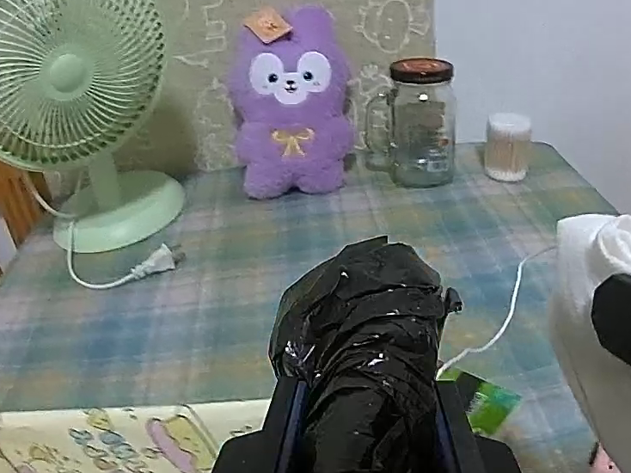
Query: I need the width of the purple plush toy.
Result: Close to 0.125 m.
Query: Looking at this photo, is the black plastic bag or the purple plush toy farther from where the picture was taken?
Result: The more distant is the purple plush toy.
